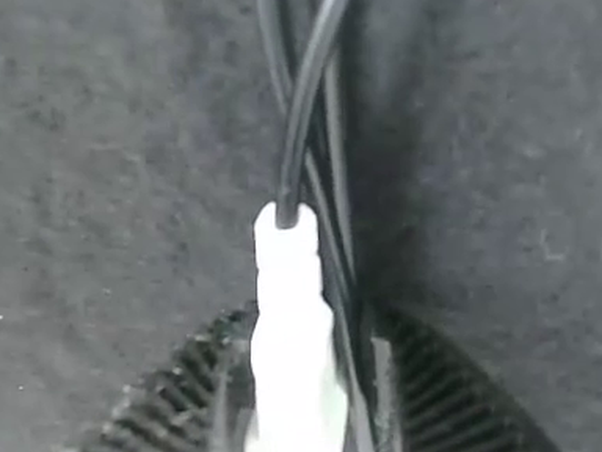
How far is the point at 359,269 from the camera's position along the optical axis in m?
0.120

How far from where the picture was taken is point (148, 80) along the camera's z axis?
0.109 meters

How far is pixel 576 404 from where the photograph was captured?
5.01 inches

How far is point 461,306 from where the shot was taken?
0.120 metres

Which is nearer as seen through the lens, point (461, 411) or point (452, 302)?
point (461, 411)

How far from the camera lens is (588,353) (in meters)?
0.120

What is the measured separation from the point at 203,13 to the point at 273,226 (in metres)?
0.032

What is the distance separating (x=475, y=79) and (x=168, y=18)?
1.74 inches

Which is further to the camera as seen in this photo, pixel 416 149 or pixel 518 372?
pixel 518 372

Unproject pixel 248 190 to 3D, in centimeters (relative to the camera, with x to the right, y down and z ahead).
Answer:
(-0.9, -0.6, 11.7)

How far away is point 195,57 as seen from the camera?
10.5 cm

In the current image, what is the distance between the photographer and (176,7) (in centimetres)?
10.1

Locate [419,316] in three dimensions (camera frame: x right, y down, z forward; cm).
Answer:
(2.1, 1.6, 12.4)

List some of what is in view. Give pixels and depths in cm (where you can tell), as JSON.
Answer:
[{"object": "black cable", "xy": [314, 52]}, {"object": "small white plug", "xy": [297, 399], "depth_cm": 11.3}]

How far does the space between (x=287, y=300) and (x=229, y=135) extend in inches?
1.07

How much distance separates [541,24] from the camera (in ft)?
0.298

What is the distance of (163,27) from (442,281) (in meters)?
0.059
